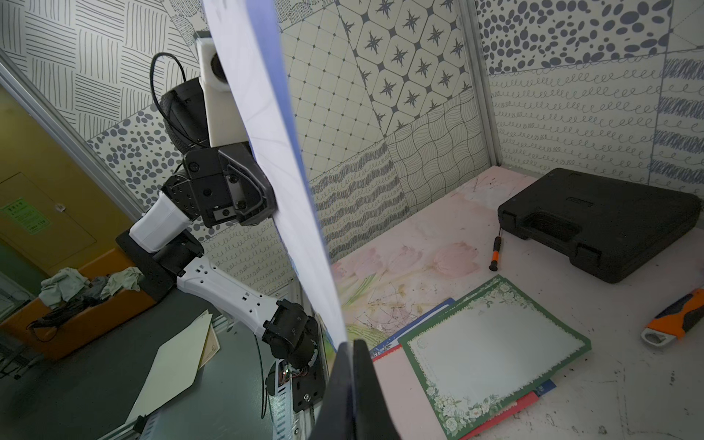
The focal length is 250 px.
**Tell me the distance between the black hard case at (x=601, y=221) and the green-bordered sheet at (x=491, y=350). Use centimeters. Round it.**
29 cm.

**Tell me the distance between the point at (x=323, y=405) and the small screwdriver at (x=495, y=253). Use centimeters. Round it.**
59 cm.

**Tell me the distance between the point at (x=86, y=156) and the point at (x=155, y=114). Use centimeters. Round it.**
18 cm.

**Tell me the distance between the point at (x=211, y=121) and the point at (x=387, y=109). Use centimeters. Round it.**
60 cm.

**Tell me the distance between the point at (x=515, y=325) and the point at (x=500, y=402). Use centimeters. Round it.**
13 cm.

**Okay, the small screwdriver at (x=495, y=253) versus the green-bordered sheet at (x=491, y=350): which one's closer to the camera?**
The green-bordered sheet.

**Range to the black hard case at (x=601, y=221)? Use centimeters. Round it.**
43 cm.

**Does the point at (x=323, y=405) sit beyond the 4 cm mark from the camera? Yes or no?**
Yes.

